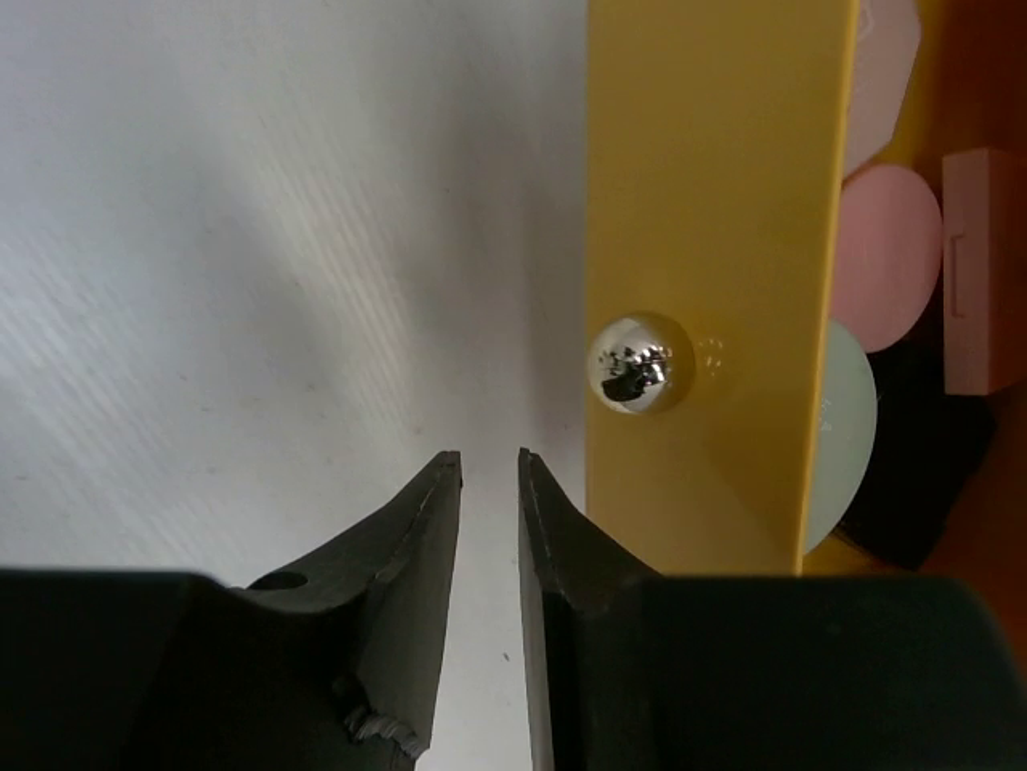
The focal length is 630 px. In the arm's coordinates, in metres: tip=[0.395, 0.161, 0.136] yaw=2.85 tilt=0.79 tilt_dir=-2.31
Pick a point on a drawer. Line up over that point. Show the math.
Drawer: pixel (718, 100)
Spot straight below the gripper: (384, 384)
Offset right in the picture ≈ 0.035 m
Offset up in the picture ≈ 0.078 m
Picture right, in the arm's axes = (cos(yaw), sin(yaw)) = (cos(2.85), sin(2.85)) = (-0.958, 0.287)
Picture up, in the arm's axes = (-sin(yaw), cos(yaw)) = (-0.287, -0.958)
Move = offset right · picture right + offset up · picture up = 0.035 · (-0.958, 0.287) + 0.078 · (-0.287, -0.958) = (-0.056, -0.065) m
Target = tip + move = (0.395, 0.161) + (-0.056, -0.065) = (0.339, 0.096) m
Length of the move = √((-0.056)² + (-0.065)²) = 0.086 m
Lined up before the move (within 0.02 m)? 0.086 ≥ 0.02, so no
